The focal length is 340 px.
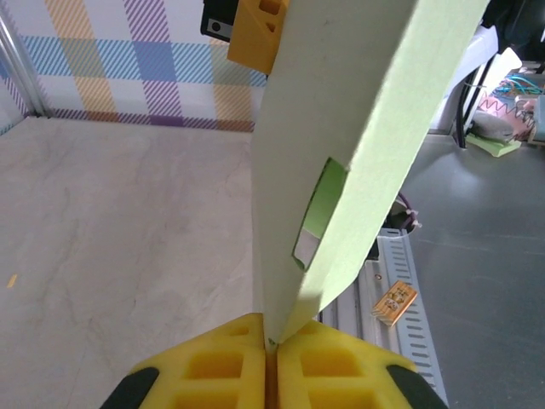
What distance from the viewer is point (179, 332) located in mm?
402

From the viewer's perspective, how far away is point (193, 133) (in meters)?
0.755

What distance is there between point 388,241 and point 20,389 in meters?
0.500

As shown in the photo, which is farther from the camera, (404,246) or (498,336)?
(404,246)

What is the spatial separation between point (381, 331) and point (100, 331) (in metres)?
0.342

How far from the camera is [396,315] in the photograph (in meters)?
0.406

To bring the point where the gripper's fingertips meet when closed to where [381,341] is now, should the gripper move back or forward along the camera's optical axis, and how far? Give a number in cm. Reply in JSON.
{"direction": "forward", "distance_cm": 30.5}

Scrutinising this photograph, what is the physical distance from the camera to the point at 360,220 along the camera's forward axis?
71mm

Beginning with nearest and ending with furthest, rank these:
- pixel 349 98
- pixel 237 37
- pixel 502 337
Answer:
pixel 349 98 → pixel 237 37 → pixel 502 337

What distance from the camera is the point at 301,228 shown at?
0.070 m

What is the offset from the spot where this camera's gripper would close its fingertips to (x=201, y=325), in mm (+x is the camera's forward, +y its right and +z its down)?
(318, -82, 112)

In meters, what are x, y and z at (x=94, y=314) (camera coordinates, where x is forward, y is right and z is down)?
(0.419, -0.219, 0.138)

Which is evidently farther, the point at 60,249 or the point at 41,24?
the point at 41,24

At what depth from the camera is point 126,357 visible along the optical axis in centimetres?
38.0

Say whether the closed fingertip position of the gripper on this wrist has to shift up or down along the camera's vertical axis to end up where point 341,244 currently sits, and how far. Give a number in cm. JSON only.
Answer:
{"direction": "up", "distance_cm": 2.7}

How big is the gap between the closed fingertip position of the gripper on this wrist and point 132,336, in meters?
0.367

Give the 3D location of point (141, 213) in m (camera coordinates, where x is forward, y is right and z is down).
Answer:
(0.558, -0.210, 0.013)

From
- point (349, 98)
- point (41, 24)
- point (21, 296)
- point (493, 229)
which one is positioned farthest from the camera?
point (41, 24)

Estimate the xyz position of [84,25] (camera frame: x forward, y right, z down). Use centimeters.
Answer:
(72.8, -40.3, -39.5)

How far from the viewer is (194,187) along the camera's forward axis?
1.997ft

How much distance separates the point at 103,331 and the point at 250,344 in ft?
1.318

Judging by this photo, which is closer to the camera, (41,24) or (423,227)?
(423,227)

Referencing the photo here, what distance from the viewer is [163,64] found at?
30.01 inches

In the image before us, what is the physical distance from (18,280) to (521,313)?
67.1cm

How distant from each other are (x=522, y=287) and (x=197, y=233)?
47.1 cm

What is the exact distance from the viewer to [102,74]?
797 mm

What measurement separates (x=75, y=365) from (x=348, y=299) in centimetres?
33.5
